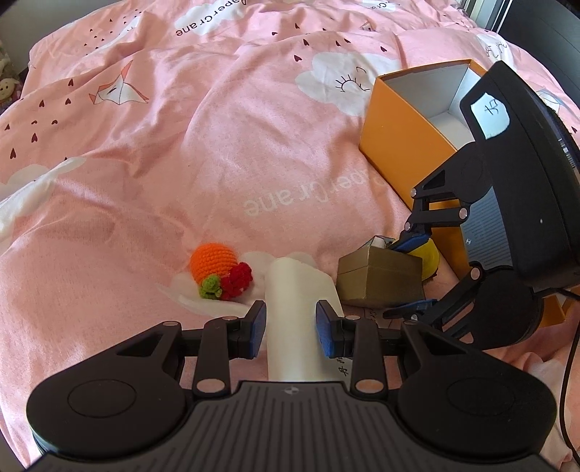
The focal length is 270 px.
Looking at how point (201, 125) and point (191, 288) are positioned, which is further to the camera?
point (201, 125)

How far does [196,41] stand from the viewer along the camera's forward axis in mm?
374

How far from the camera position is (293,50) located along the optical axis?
1.046ft

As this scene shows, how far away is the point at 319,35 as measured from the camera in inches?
13.40

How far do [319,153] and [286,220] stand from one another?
0.278ft

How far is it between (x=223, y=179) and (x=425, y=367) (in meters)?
0.233

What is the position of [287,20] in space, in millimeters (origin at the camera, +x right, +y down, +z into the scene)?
(-7, -418, 381)

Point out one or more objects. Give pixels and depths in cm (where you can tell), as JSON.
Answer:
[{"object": "pink duvet", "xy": [145, 182], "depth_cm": 24.6}, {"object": "white glasses case", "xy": [297, 312]}]

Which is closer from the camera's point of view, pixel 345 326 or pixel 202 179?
pixel 345 326

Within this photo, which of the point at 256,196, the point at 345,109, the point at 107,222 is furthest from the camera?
the point at 345,109

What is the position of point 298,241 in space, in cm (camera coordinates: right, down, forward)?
(0.6, -0.1, 23.5)

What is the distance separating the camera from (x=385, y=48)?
1.195 feet

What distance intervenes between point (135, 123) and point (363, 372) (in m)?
0.342

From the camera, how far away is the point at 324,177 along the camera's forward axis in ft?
0.852

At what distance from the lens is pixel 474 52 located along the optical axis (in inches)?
12.96

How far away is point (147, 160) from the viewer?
25.3 centimetres

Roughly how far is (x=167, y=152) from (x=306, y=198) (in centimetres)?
16.2

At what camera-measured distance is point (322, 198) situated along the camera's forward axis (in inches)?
9.87
